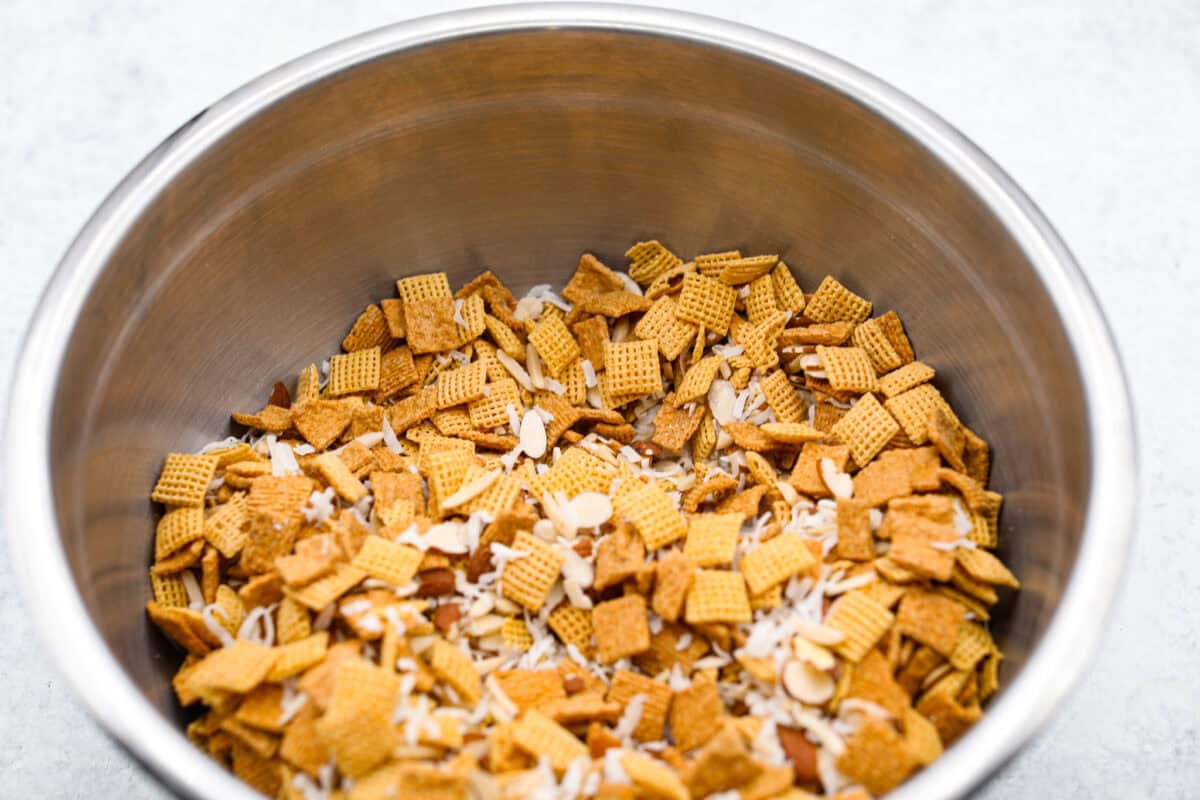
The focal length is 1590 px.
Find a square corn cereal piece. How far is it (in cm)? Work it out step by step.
Location: (233, 668)
Edge pixels: (187, 681), (275, 655)
Apparent size = √((275 - 187)² + (681 - 655)²) = 92 px
Physical size ≈ 2.3 cm
Depth = focal length · physical size / apparent size = 1590 · 2.3 / 92 = 39.7 cm
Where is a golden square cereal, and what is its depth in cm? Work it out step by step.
Location: (530, 572)
Edge pixels: (523, 606), (536, 537)
Apparent size = √((536 - 523)² + (606 - 537)²) = 70 px
Physical size ≈ 1.9 cm
Depth = focal length · physical size / apparent size = 1590 · 1.9 / 70 = 43.2 cm
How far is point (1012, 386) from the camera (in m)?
0.441
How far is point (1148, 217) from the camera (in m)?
0.567
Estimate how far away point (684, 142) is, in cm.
48.9
